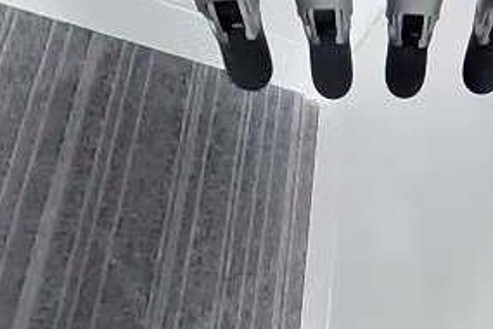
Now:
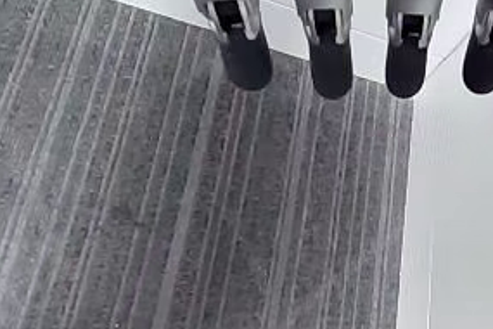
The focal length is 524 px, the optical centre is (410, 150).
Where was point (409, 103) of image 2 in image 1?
[317, 107]
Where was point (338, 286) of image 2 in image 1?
[231, 311]
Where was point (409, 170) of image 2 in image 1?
[316, 180]
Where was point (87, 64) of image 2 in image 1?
out of view
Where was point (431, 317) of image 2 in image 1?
out of view
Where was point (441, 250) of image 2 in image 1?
[343, 267]
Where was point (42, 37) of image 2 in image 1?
out of view
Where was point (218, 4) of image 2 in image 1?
on the gripper
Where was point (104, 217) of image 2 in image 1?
out of view
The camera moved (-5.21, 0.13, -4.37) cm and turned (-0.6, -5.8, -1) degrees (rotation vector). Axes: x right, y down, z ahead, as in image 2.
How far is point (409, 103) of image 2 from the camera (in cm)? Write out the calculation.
In image 1: (317, 107)
Lens distortion: small
Corrected for the turn = (317, 107) rotated by (0.6, 5.8, 1) degrees = (372, 101)
Parallax in x = 372 - 409 = -37 px
Pixels from centre = 372 - 410 = -38 px
Depth = (focal length * move right - pixels from centre * move ahead) / parallax = (524 * (-5.21) - (-38) * (-4.37)) / (-37) = (-2730.04 - 166.06) / (-37) = -2896.1 / (-37) = 78.3 cm
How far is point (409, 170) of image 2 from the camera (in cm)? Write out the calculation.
In image 1: (316, 180)
Lens distortion: small
Corrected for the turn = (316, 180) rotated by (0.6, 5.8, 1) degrees = (370, 173)
Parallax in x = 370 - 409 = -39 px
Pixels from centre = 370 - 410 = -40 px
Depth = (focal length * move right - pixels from centre * move ahead) / parallax = (524 * (-5.21) - (-40) * (-4.37)) / (-39) = (-2730.04 - 174.8) / (-39) = -2904.84 / (-39) = 74.5 cm
